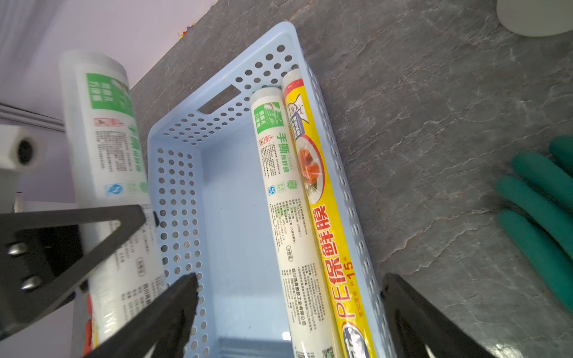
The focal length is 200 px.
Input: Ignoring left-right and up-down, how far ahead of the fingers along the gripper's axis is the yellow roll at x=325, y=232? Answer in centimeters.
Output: approx. 8 centimeters
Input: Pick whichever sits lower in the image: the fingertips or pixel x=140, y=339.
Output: pixel x=140, y=339
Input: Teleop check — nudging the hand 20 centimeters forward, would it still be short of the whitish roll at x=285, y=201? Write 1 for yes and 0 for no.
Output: 0
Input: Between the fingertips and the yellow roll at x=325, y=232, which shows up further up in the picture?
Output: the yellow roll at x=325, y=232
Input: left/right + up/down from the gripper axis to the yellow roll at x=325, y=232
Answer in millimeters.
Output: right by 35 millimeters and down by 41 millimeters
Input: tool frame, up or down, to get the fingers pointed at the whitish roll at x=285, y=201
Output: down
